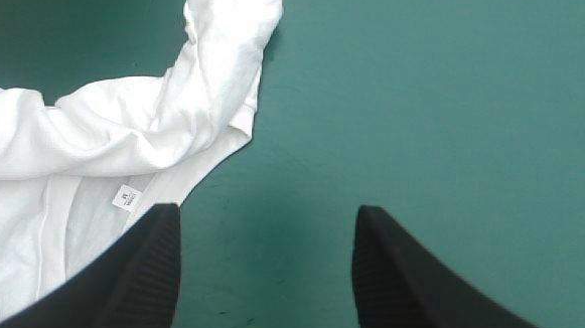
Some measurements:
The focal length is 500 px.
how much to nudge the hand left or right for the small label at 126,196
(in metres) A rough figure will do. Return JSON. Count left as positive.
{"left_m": 0.09}
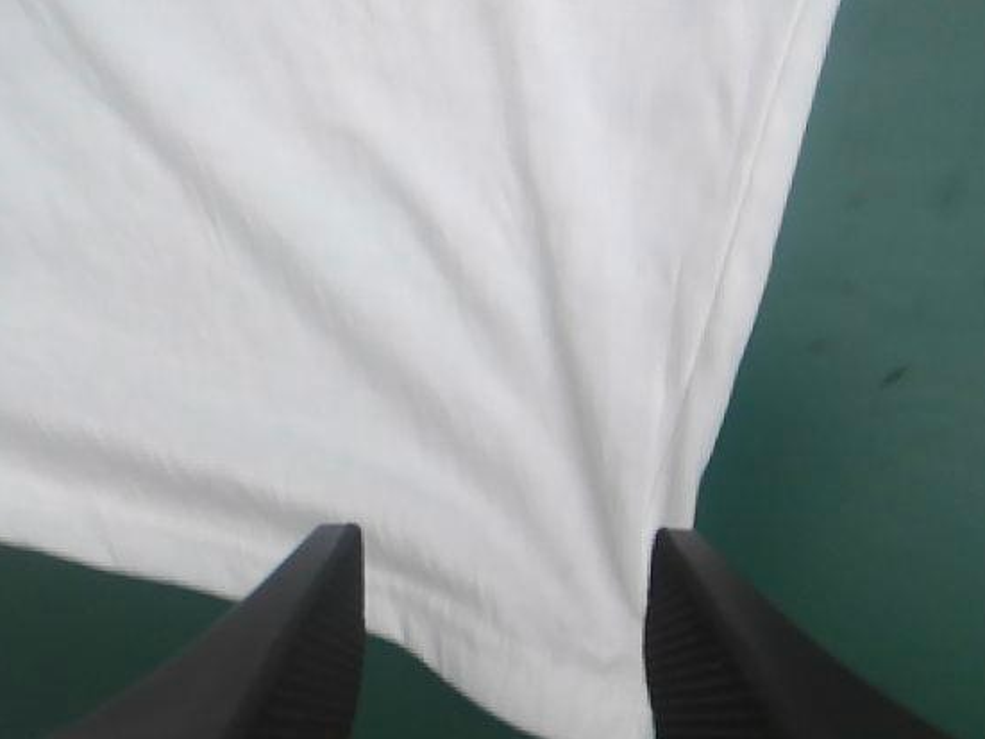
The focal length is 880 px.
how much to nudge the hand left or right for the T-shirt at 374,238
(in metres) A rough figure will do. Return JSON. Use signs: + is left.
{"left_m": 0.03}
